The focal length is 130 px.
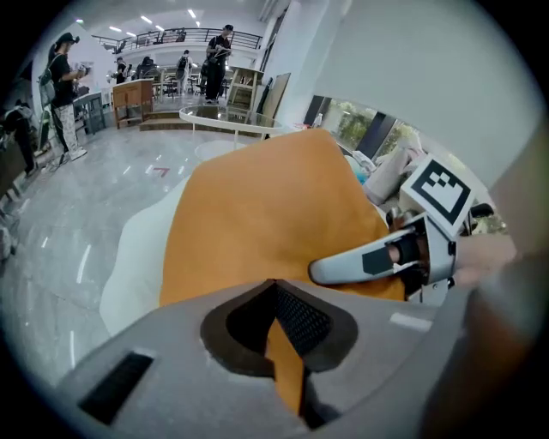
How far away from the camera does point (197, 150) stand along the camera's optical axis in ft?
2.331

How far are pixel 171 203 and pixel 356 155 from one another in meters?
0.863

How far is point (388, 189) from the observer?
1.268ft

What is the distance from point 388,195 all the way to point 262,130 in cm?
58.7

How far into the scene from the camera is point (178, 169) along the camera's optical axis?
851 millimetres

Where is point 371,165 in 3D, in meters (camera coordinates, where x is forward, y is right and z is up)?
(0.589, 0.540, 0.285)

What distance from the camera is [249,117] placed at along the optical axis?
81.5 centimetres

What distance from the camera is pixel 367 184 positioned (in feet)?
1.481

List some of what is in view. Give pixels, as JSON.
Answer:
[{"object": "orange fabric", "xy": [257, 223]}, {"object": "round table", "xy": [226, 119]}]

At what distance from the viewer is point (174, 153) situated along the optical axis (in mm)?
981

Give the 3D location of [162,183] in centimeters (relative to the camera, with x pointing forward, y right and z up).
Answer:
(71.1, -75.9, 22.3)

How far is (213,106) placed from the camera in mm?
691

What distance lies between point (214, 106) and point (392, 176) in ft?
3.608

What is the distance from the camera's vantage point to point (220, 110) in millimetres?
734
